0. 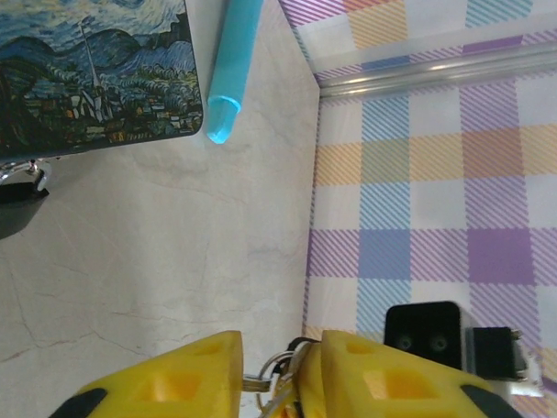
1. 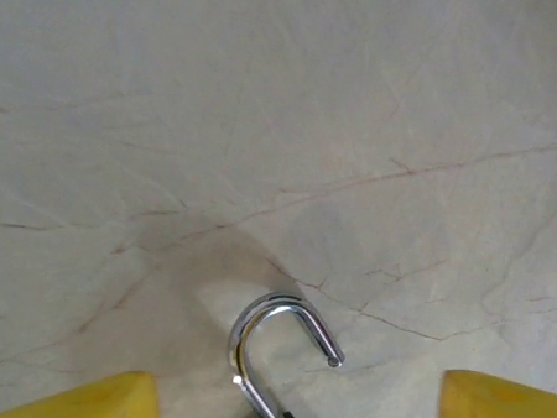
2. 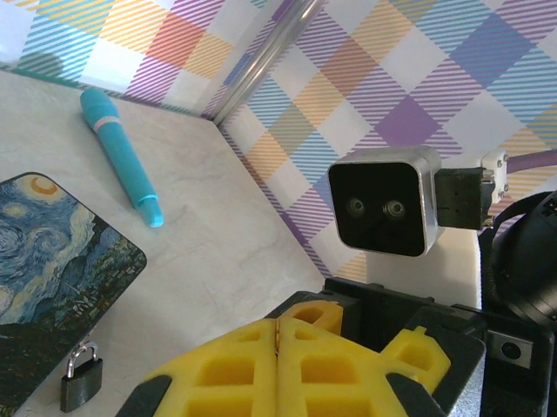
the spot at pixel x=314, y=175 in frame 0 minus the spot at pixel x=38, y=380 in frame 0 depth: 534 mm
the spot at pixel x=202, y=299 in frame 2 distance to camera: 432 mm
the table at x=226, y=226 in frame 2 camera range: 571 mm
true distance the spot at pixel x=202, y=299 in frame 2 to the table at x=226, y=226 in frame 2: 164 mm
